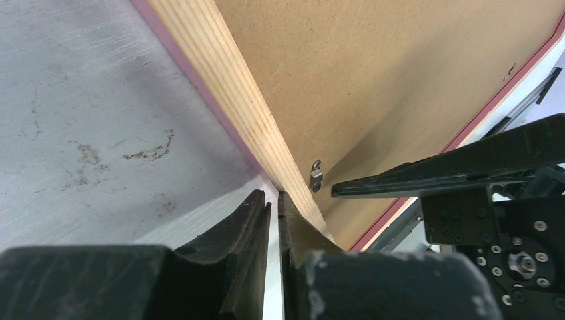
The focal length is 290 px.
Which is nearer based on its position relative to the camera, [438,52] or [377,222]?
[438,52]

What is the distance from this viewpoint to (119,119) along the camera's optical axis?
96 mm

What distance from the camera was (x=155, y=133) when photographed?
0.350 feet

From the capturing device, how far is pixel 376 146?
0.217 metres

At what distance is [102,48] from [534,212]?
8.62 inches

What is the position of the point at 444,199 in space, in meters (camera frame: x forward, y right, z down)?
(0.195, 0.111, 0.024)

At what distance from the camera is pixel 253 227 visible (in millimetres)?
98

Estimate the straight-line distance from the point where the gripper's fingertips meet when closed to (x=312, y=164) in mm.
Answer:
38

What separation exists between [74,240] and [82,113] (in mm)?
53

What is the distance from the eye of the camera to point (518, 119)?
25.52 inches

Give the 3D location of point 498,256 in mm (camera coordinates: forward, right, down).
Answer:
(173, 132, 56)

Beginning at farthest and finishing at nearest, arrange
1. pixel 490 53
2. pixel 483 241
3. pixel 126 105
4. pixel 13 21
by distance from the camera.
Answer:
pixel 490 53 > pixel 483 241 > pixel 126 105 > pixel 13 21

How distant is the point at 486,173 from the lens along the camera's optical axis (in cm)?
15.2

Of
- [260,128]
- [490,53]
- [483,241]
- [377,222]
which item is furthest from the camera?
[377,222]

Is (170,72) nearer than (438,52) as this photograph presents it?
Yes

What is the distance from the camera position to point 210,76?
0.095m

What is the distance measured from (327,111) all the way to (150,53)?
93mm

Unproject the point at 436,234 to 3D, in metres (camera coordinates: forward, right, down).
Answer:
(0.199, 0.108, 0.049)

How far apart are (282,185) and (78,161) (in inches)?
3.38

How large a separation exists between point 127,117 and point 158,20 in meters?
0.034

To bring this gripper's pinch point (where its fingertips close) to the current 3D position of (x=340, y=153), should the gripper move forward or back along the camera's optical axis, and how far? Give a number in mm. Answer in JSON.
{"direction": "forward", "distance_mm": 38}

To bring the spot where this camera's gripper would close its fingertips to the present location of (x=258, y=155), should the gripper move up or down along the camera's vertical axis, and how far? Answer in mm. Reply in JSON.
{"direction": "up", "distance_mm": 21}

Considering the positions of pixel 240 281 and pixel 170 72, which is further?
pixel 170 72

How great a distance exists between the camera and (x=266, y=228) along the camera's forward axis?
137 mm

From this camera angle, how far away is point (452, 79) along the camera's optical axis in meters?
0.240

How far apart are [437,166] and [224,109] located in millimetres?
127

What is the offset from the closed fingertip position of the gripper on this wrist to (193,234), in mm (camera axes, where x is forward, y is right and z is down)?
(2, -41, 20)
